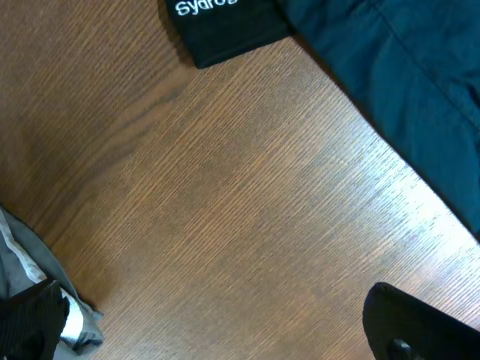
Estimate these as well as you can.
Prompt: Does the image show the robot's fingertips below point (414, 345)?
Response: No.

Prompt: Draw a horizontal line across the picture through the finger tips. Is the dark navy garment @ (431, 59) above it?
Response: Yes.

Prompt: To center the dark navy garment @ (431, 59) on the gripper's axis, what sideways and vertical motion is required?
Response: The end effector points straight at the dark navy garment after shifting 5.6 inches right and 2.2 inches up.

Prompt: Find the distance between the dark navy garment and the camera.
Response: From the viewpoint of this photo, the dark navy garment is 8.4 inches away.

